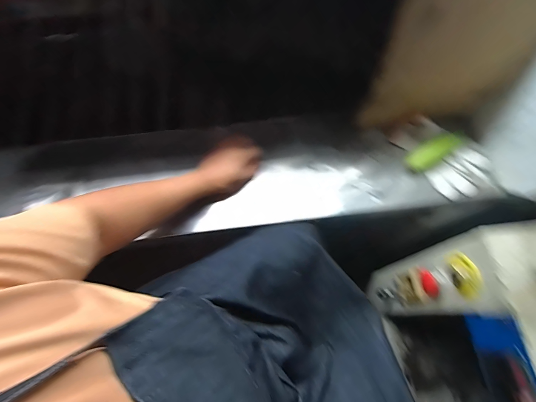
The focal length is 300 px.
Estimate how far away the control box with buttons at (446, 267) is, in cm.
54.3
